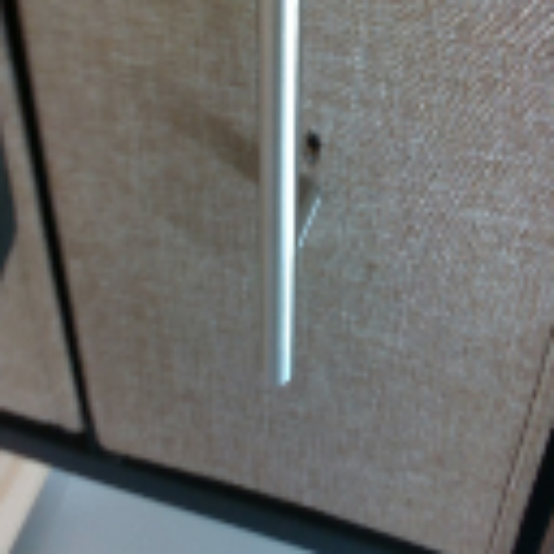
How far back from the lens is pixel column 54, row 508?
Approximately 689 millimeters
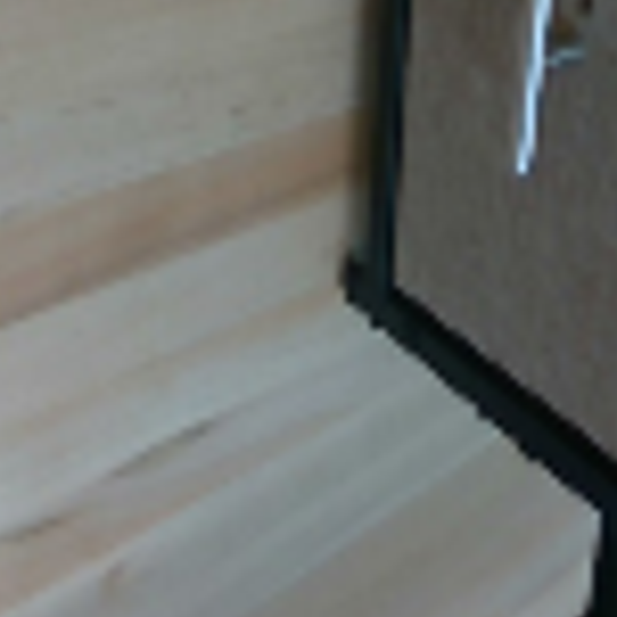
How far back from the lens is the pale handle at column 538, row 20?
Approximately 443 millimeters
